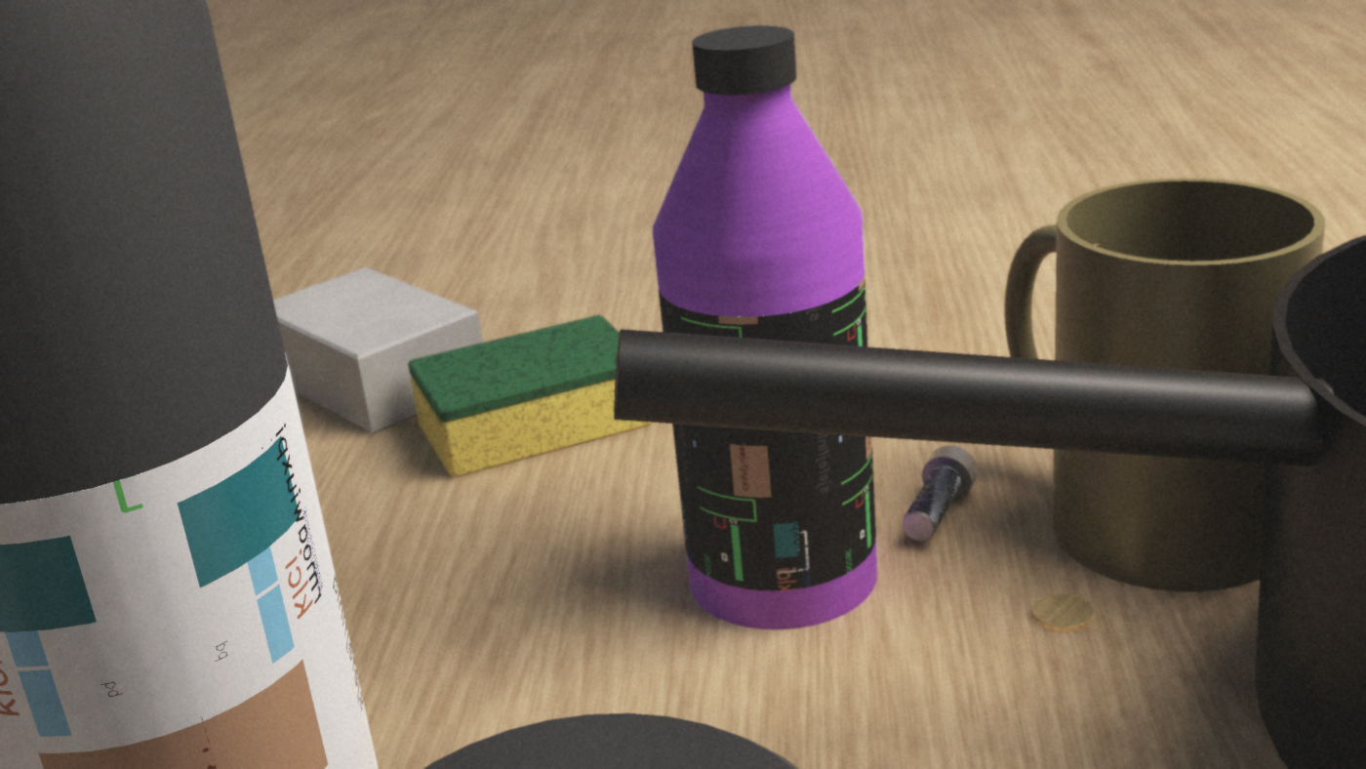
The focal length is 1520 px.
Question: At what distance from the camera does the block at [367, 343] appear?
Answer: 64.9cm

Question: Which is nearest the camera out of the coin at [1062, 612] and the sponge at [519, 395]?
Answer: the coin

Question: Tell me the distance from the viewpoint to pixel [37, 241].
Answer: 26.8cm

